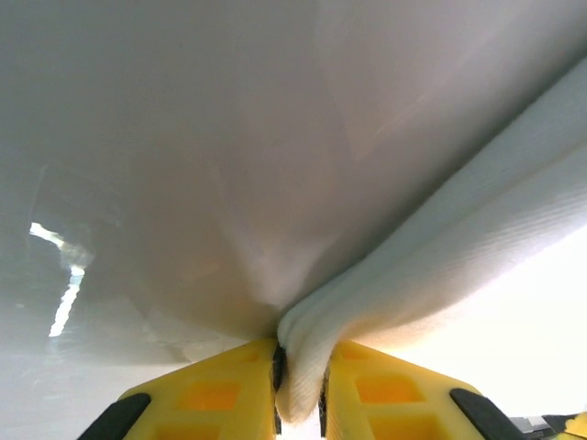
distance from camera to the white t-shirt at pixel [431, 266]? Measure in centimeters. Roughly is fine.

7

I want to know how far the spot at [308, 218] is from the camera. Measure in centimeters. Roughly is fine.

6

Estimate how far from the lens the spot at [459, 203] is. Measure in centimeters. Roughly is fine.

6

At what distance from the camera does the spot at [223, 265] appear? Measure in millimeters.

63

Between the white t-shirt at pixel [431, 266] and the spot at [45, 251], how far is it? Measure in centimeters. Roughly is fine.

6

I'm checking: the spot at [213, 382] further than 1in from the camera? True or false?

True.

